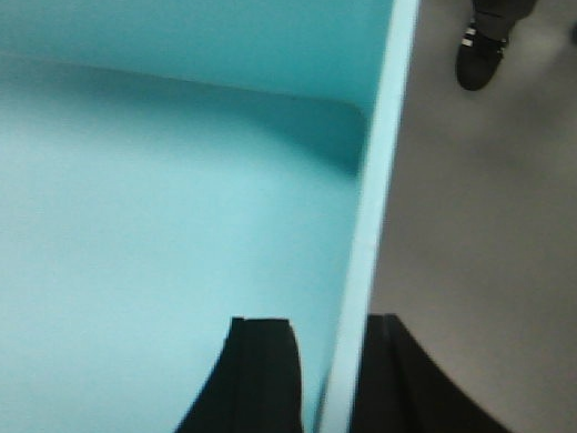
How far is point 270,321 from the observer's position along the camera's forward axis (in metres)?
0.109

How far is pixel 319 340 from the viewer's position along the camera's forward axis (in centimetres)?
19.8

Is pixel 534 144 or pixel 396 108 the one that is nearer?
pixel 396 108

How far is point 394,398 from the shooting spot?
9.0cm

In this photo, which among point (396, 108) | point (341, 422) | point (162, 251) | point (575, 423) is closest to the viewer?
point (341, 422)

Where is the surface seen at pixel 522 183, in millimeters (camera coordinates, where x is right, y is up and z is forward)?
(527, 74, 1224)

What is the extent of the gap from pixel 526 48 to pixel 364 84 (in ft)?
4.577

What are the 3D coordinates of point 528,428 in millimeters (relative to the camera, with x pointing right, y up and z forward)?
(498, -438, 1136)

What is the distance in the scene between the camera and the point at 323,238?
201 millimetres

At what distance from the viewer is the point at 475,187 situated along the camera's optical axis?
4.012ft

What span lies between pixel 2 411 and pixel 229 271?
92 mm

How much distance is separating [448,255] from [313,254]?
3.404 ft

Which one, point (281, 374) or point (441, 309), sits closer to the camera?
point (281, 374)

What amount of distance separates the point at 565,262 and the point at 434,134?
0.405m

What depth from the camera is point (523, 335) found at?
3.652 feet

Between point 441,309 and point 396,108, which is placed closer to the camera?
point 396,108

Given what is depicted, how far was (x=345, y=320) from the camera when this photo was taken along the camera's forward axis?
10.2 centimetres

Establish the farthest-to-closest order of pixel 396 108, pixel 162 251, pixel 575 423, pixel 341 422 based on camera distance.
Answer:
pixel 575 423 > pixel 162 251 > pixel 396 108 > pixel 341 422

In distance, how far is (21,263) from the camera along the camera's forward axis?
7.75 inches

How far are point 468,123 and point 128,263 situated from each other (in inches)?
48.74

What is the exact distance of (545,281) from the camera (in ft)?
3.783

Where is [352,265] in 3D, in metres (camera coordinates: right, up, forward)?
(0.013, -0.010, 0.112)

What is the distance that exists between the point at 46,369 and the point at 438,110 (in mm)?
1252
